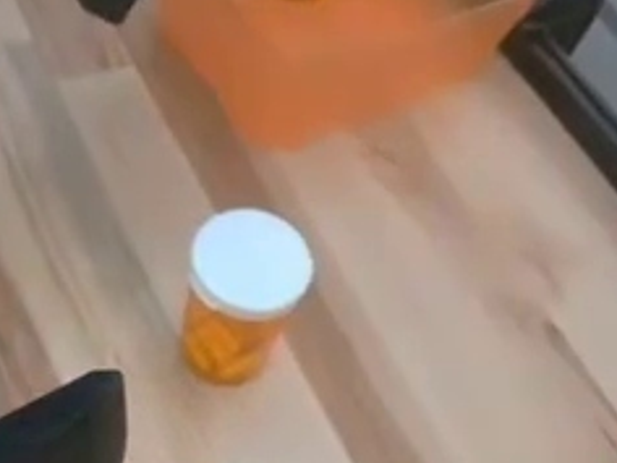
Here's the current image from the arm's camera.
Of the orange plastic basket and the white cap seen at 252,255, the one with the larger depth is the orange plastic basket.
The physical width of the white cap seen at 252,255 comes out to 45 millimetres.
